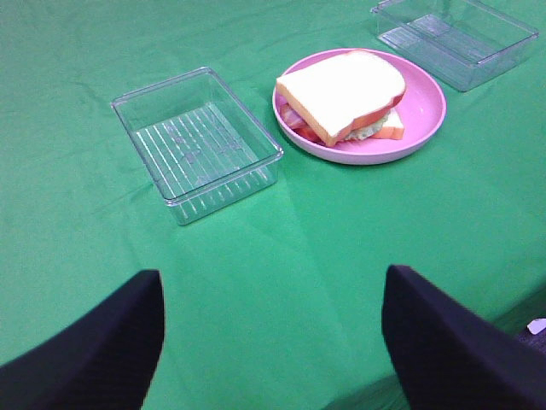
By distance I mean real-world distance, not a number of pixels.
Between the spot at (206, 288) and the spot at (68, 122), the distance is 32.0 cm.
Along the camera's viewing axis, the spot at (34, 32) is 71.9 cm out.
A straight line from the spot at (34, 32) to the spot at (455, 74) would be 67.5 cm long.
